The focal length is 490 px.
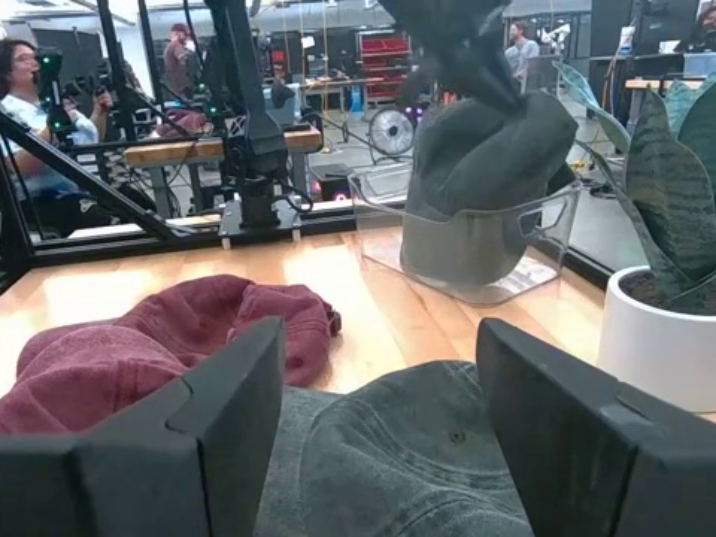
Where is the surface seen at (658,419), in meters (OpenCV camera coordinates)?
(0.040, 0.020, 0.066)

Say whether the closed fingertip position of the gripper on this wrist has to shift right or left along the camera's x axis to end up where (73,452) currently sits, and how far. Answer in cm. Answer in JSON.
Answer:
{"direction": "left", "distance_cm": 2.7}

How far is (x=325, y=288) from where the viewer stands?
59.0cm

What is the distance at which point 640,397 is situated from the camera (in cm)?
7.3

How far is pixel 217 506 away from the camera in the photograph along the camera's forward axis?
0.216 ft

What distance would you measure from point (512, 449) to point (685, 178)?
283 millimetres

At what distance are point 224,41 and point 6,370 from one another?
48.3 centimetres

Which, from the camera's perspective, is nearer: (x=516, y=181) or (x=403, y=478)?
(x=403, y=478)

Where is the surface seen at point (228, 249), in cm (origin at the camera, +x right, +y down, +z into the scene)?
(-20.1, -2.9, 75.4)

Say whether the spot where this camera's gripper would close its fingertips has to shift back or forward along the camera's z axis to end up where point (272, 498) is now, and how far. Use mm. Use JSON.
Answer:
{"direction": "forward", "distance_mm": 129}

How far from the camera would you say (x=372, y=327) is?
1.625ft

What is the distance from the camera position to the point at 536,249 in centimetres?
55.1

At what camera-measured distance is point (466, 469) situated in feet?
0.89

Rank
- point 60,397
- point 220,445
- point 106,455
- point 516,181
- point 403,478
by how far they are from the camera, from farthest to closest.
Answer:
point 516,181
point 60,397
point 403,478
point 220,445
point 106,455

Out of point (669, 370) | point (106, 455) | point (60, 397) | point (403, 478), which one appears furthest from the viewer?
point (669, 370)

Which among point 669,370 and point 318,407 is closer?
point 318,407

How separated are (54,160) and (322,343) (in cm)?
53.5

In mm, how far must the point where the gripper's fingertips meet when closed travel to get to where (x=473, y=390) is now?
217

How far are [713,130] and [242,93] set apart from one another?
553 mm

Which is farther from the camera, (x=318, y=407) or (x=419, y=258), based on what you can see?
(x=419, y=258)

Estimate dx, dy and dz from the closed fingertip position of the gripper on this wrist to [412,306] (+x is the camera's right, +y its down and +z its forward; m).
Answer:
(0.053, 0.022, 0.423)

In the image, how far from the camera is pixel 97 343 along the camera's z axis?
341 millimetres

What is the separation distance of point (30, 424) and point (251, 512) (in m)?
0.23

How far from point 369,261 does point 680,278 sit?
15.06 inches

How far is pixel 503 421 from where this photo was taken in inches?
3.76

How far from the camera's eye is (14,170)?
2.271ft

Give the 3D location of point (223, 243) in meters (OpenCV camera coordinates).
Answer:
(-0.211, -0.039, 0.756)
